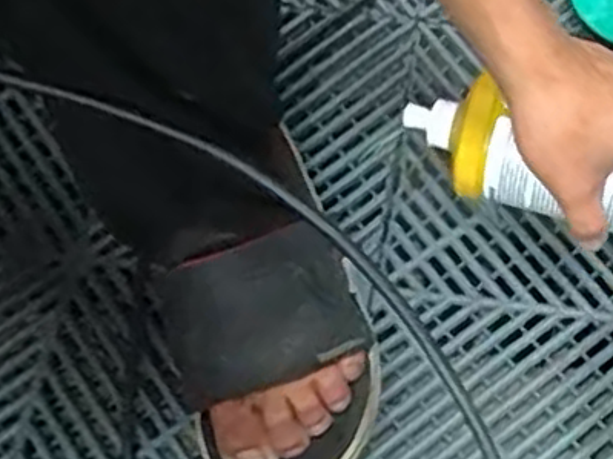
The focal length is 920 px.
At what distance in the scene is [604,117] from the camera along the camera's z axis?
1.530 ft

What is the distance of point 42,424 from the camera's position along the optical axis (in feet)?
2.06

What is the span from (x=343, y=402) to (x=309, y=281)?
0.252 feet

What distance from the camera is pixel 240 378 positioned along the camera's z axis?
1.743 ft

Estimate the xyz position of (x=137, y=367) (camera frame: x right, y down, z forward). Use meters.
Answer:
(-0.103, 0.090, 0.626)

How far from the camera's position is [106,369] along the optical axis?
631 millimetres

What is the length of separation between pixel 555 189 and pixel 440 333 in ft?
0.49

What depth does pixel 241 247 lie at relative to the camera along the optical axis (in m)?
0.54

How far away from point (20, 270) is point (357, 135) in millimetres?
242

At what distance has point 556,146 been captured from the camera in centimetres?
47.1

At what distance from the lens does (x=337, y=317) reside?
549mm

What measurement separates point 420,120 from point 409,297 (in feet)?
0.38

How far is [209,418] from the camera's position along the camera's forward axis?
1.855 ft

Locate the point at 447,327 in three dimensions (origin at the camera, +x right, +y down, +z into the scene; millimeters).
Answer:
(93, 65, 595)

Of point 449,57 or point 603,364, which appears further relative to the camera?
point 449,57

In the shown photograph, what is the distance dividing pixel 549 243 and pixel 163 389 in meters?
0.27

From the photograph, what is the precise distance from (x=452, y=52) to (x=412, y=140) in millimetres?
70

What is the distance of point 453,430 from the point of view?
0.57m

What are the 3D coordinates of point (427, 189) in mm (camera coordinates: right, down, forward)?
(85, -27, 635)
